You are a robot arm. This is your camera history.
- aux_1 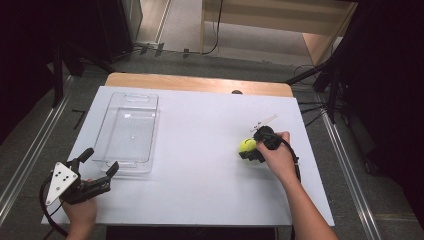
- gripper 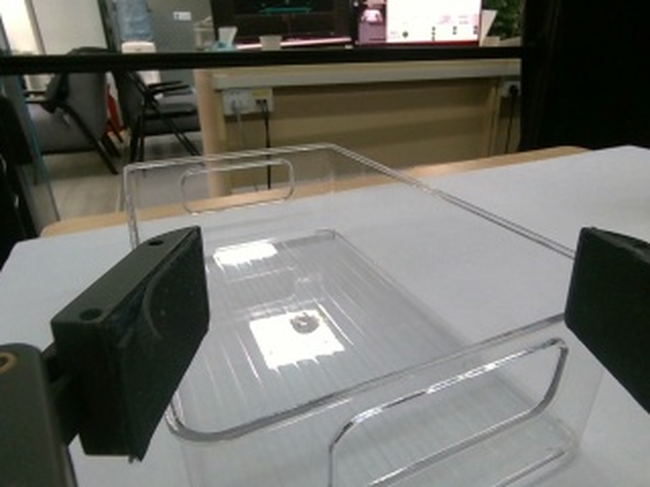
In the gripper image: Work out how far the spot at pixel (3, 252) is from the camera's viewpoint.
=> 118.7cm
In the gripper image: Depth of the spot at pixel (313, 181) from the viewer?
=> 40.2cm
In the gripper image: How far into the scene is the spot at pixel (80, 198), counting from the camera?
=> 259.9cm
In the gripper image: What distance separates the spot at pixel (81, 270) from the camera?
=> 35.2cm
